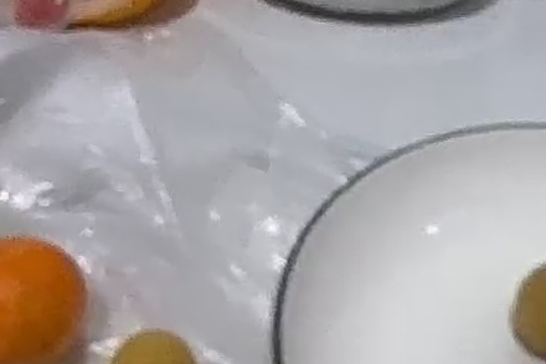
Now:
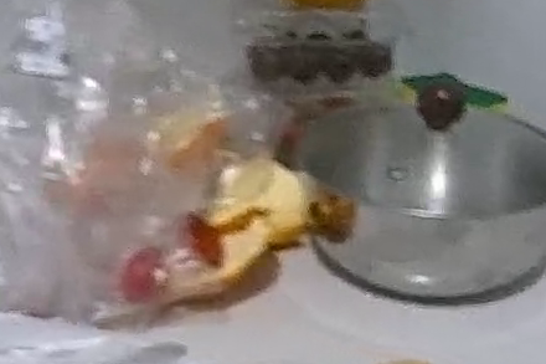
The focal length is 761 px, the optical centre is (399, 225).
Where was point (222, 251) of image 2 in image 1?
out of view
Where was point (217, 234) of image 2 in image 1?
out of view
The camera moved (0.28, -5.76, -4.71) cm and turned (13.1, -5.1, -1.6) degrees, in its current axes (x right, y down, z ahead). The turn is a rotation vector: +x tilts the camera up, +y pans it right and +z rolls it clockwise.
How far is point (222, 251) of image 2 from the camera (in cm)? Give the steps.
Same point in image 1: out of view, so can't triangulate
Depth ≈ 41.2 cm
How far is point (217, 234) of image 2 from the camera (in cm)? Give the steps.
Same point in image 1: out of view, so can't triangulate
Depth ≈ 41.5 cm
